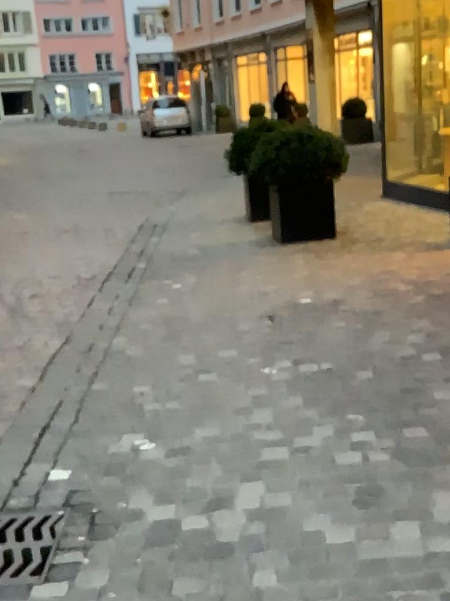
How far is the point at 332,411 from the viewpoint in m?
3.94

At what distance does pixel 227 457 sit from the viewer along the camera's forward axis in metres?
3.53

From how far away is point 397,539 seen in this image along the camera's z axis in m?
2.77

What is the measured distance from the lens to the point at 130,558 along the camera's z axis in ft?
9.27

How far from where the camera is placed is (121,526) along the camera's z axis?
120 inches

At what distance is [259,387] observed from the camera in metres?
4.32
